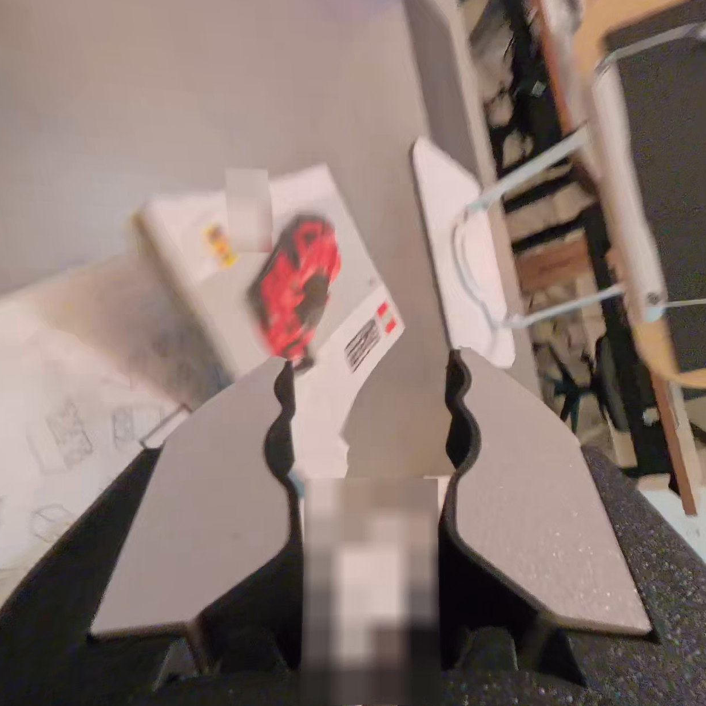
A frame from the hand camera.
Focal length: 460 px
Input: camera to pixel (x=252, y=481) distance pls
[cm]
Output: Somewhere near 8 cm.
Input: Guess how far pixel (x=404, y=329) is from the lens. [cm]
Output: Maybe 37 cm.
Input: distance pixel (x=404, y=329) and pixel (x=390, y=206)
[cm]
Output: I'd say 11 cm.
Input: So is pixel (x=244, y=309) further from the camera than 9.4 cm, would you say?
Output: Yes.
